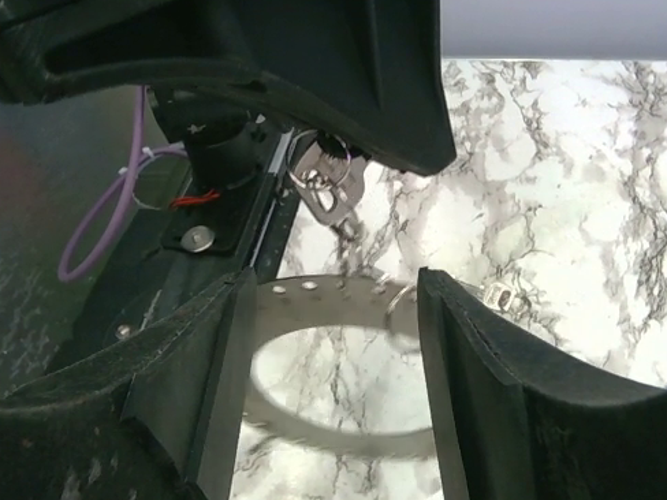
Operator: Give the straight-line distance between the small silver key at (331,185) and the tool tip. Answer in inches. Digits only.
Robot: 1.1
